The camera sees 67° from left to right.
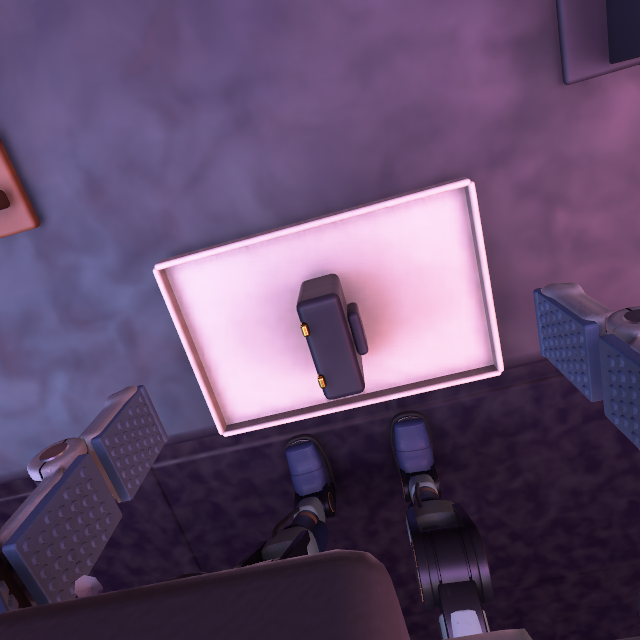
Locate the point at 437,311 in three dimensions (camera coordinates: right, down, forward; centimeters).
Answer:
(5.4, -0.4, 22.4)

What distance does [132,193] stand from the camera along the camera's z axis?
0.694 feet

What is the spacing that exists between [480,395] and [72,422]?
964mm

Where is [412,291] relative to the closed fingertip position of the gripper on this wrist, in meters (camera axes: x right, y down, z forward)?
(0.036, -0.030, 0.050)

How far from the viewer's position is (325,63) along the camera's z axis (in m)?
0.191

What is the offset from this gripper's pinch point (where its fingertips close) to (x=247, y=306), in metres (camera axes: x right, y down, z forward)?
(-0.040, -0.024, 0.055)

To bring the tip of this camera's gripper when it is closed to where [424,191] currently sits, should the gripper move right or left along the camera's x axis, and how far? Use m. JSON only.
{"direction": "right", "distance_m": 0.037}

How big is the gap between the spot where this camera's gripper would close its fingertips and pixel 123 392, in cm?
7.5

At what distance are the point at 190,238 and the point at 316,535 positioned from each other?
0.813 metres

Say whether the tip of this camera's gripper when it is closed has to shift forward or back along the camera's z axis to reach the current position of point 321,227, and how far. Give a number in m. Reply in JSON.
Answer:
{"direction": "forward", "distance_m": 0.040}

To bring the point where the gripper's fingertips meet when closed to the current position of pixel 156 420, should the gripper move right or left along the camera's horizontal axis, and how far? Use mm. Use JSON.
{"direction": "left", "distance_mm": 66}

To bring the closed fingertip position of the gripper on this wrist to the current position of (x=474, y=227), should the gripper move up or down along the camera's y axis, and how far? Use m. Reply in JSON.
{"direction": "up", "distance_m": 0.056}

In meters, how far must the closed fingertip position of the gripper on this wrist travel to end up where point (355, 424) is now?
0.972

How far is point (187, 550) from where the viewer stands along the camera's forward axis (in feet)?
4.154

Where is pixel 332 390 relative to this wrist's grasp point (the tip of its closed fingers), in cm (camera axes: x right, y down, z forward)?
(-0.1, 1.2, 3.1)

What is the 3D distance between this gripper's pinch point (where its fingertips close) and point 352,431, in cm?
98.2

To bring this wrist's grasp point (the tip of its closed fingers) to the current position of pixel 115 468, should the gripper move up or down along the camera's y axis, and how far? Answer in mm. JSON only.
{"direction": "down", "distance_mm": 28}

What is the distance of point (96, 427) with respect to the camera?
0.150 metres

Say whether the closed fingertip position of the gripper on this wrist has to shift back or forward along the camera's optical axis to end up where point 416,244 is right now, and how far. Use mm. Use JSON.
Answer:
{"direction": "forward", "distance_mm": 42}

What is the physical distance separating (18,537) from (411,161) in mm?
184
